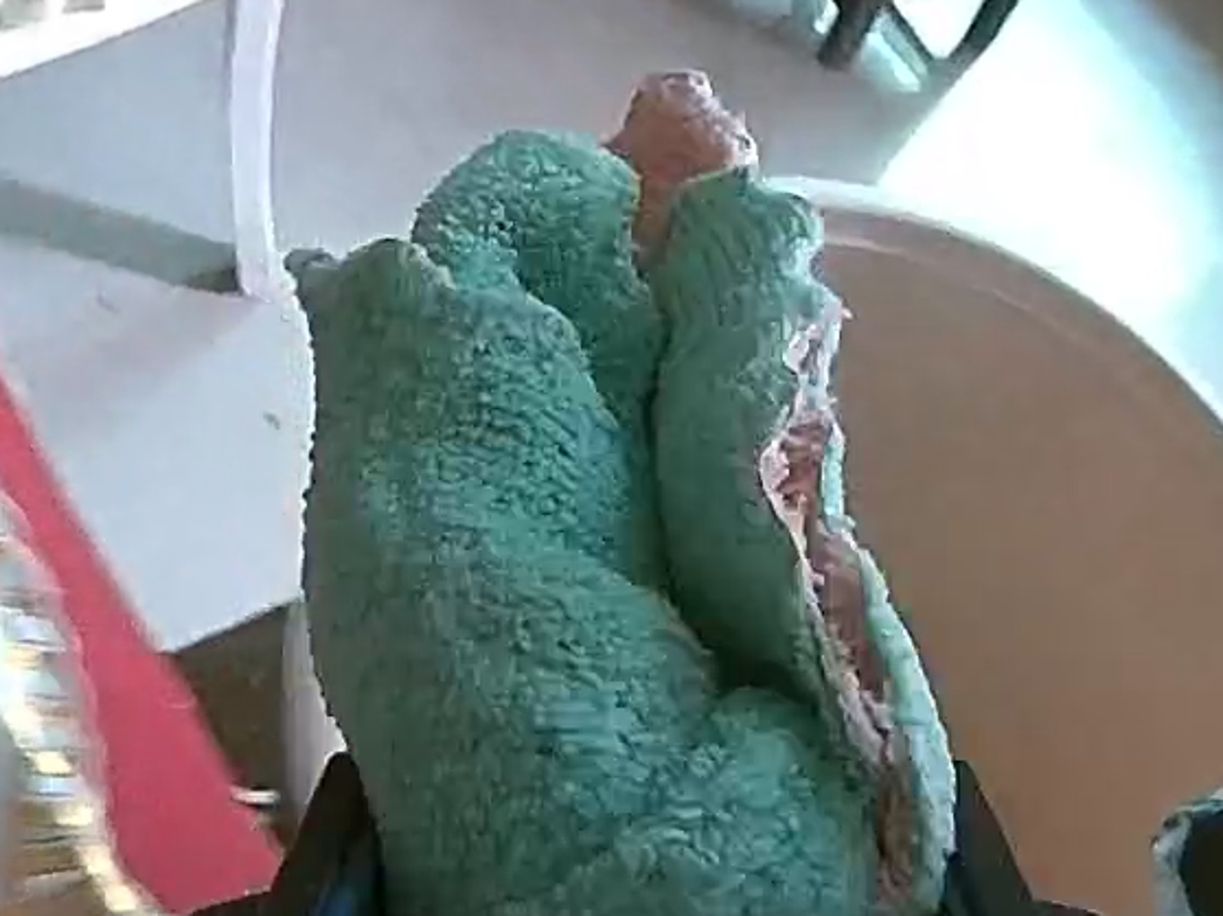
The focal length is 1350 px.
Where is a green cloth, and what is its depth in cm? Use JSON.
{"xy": [614, 667], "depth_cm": 10.4}
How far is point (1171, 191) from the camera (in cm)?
154.9
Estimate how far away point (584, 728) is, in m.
0.100
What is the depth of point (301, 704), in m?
0.231
